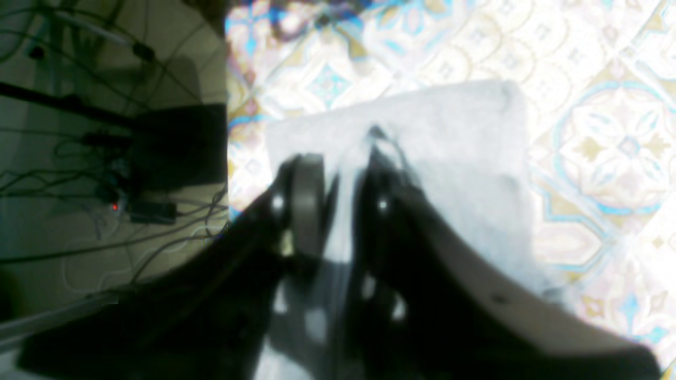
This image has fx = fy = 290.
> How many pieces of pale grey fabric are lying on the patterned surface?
There appears to be one piece of pale grey fabric on the patterned surface.
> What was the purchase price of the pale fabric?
The purchase price of the fabric cannot be determined from the photo.
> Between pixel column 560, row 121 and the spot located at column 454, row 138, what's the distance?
They're about 7.2 cm apart.
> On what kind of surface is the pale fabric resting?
It is resting on a light surface decorated with a colourful, tile-like pattern.
